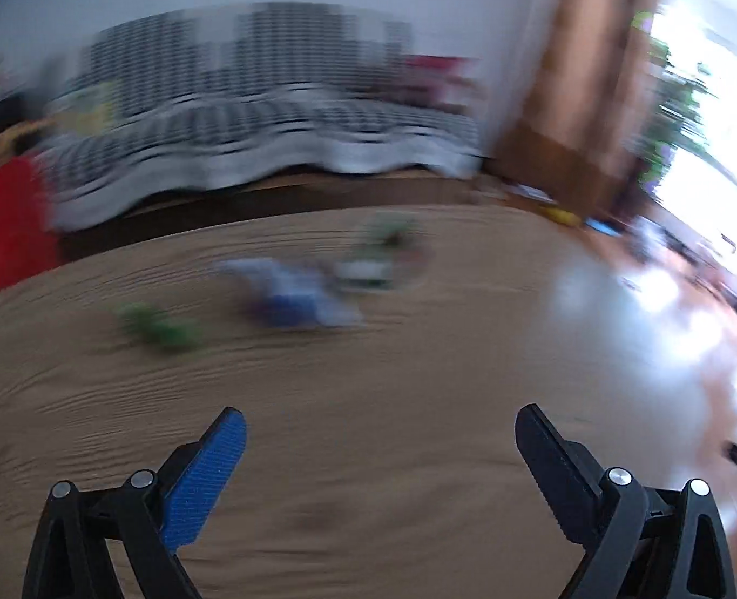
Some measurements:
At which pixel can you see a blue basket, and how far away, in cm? No blue basket in view, so I can't say.
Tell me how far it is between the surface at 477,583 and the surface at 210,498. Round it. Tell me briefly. roughly 18 cm
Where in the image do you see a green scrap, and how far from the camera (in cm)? 163,330, 26 cm
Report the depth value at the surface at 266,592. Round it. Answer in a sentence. The camera is 13 cm from the surface at 266,592.
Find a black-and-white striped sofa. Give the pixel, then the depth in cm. 268,127, 78 cm
